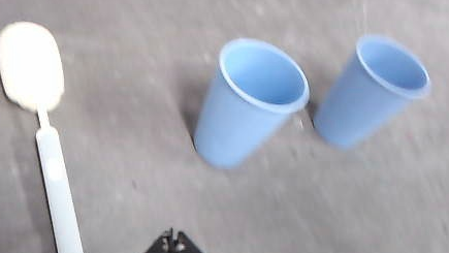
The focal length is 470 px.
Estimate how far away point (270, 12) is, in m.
0.665
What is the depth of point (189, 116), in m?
0.497
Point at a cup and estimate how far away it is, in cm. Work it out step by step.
Pixel: (258, 88)
Edge pixels: (194, 138), (287, 54)
Span in pixels = sqrt((287 - 194)^2 + (138 - 54)^2) = 125 px
Real span ≈ 11.6 cm
Distance from the camera = focal length * real span / span in pixels = 470 * 11.6 / 125 = 43.6 cm
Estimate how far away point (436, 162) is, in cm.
57.6
